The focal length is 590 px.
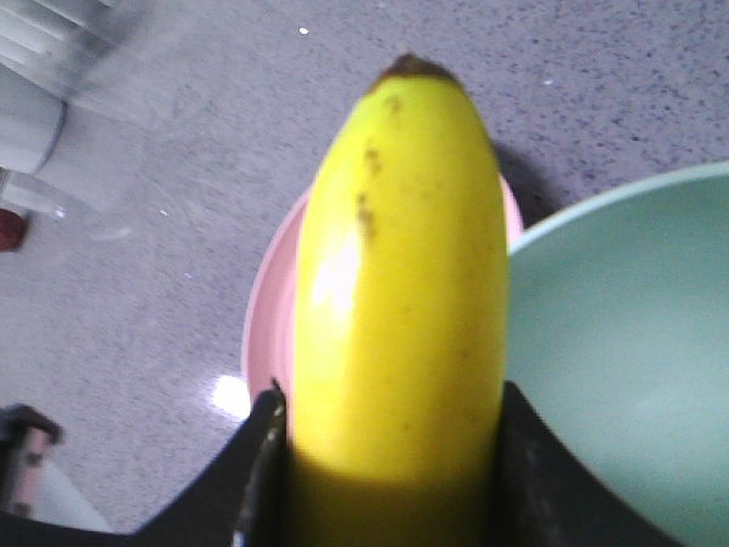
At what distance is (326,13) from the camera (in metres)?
0.511

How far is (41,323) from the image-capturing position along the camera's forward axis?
0.767 meters

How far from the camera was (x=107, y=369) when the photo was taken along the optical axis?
583 millimetres

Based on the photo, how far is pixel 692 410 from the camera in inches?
7.69

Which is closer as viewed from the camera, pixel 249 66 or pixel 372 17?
pixel 372 17

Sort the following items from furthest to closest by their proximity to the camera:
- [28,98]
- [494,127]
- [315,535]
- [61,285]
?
[28,98] → [61,285] → [494,127] → [315,535]

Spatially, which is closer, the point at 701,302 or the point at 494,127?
the point at 701,302

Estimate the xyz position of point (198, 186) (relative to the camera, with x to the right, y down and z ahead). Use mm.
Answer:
(-161, -85, 577)

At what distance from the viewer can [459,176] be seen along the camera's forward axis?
0.283ft

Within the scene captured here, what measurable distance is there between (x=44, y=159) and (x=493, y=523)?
1.085 meters

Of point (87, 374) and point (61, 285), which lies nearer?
point (87, 374)

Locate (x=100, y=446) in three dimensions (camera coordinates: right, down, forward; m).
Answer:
(-0.237, 0.155, 0.538)

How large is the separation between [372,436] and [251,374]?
0.996ft

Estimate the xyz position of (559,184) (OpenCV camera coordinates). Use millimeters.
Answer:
(94, -43, 288)

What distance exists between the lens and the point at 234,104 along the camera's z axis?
580 millimetres

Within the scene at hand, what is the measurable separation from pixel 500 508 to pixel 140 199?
0.655 metres

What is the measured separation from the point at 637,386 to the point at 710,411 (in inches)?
0.91

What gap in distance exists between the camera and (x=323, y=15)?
51.5 cm

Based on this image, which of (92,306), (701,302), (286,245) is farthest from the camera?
(92,306)

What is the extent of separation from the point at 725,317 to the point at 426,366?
137mm

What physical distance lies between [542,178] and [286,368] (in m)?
0.192

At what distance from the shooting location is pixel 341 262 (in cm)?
8.5

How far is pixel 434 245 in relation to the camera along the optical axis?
8.3 cm
